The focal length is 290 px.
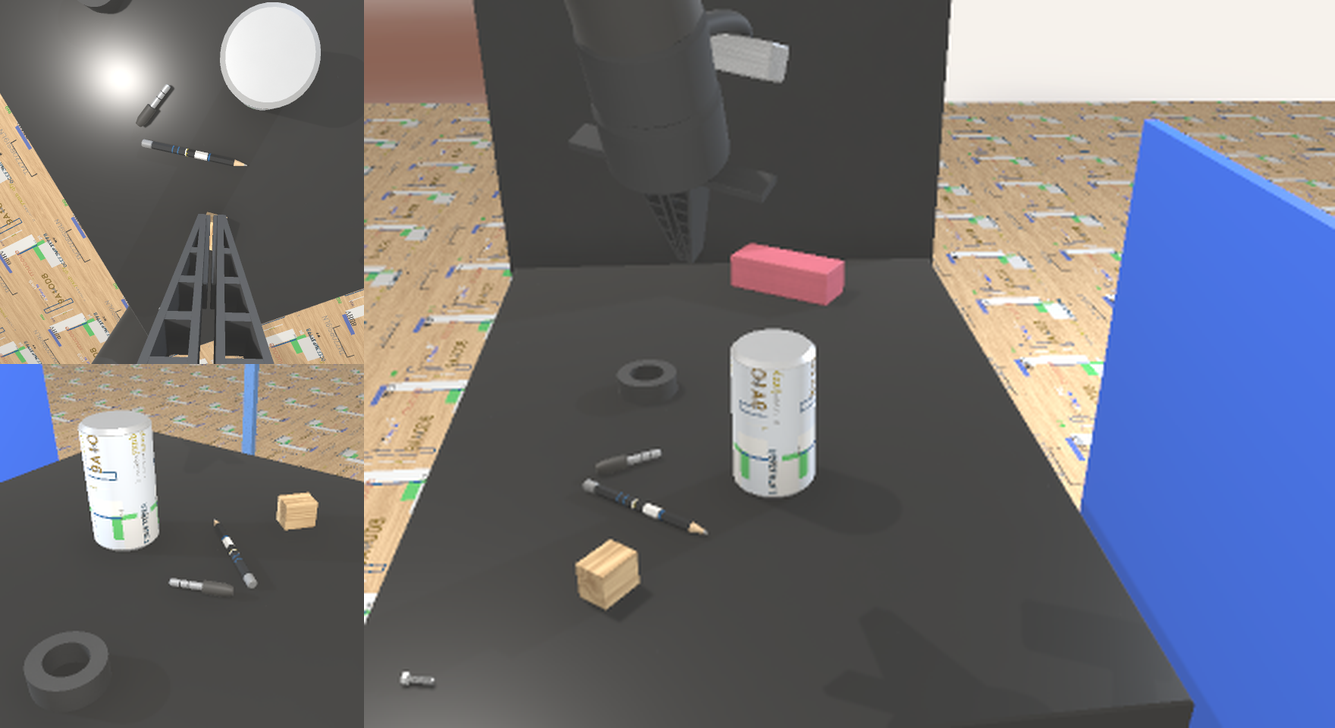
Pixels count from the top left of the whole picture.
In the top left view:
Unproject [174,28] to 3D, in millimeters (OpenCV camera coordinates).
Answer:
(-7, -161, 311)

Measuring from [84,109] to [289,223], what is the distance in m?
0.272

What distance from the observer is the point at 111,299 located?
48.67 inches

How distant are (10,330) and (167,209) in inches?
55.41

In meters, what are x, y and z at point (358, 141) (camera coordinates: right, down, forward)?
(0.188, -0.043, 0.290)

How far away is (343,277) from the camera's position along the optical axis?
0.327 meters

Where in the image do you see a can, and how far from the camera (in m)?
[270, 55], 0.184 m

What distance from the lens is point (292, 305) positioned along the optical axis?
0.350 metres

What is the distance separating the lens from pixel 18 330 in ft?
4.547

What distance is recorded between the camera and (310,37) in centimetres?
17.6

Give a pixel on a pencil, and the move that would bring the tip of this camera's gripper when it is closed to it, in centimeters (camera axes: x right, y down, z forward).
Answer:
(191, 153), offset (0.0, -5.0, 21.3)

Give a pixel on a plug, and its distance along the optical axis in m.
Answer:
[151, 107], 0.325 m

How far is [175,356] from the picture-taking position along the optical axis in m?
1.231

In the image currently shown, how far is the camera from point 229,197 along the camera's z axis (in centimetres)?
33.8

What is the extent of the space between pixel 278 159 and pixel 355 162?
83mm

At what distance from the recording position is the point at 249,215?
1.107 ft

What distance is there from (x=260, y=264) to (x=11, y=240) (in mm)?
1216
